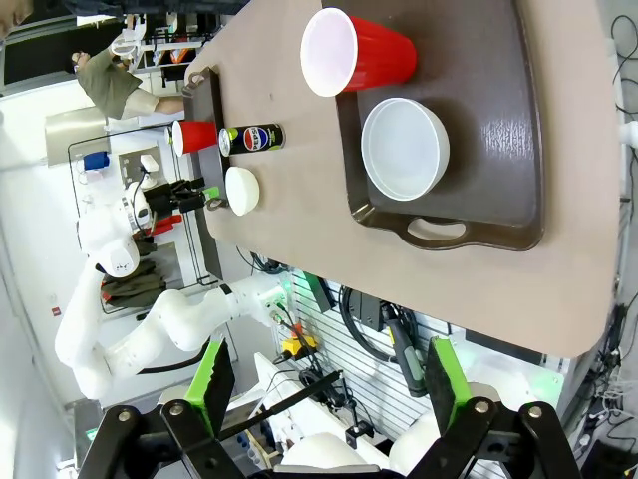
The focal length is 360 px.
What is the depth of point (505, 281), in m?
0.371
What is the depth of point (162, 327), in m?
0.957
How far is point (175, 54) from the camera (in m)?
2.841
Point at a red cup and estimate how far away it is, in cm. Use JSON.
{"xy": [351, 54], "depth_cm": 31.5}
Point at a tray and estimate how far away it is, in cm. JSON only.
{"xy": [473, 79], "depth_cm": 33.2}
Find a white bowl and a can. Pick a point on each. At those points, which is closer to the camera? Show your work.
White bowl: at (404, 137), depth ≈ 41.7 cm
Can: at (237, 140), depth ≈ 60.9 cm
Comparison: 41.7 < 60.9
Closer: white bowl
